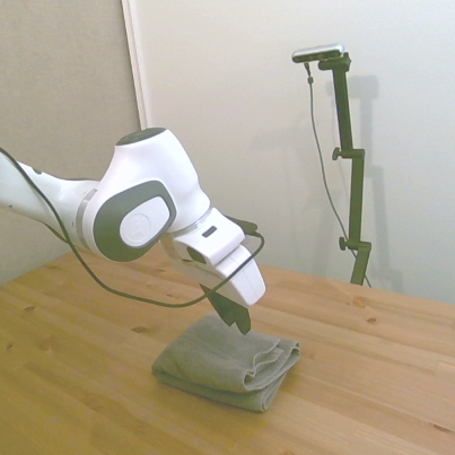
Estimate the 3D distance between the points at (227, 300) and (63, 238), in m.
0.249
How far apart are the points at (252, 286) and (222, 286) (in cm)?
5.1
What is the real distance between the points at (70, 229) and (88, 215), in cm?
6.1
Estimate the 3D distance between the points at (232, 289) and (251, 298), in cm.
2.9
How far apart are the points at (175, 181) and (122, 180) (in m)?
0.069
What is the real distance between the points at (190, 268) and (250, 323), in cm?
12.7
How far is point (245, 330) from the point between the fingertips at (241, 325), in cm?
2.0
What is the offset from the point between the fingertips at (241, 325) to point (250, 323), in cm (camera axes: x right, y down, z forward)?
1.1, -0.9, -1.8
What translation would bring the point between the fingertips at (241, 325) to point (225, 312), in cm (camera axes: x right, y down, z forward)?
-2.5, -2.2, -0.4
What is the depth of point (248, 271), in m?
0.567
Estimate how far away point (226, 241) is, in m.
0.561
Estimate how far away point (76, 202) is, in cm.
56.2
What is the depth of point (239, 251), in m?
0.572
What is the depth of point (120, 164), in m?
0.543
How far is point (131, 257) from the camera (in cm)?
53.0
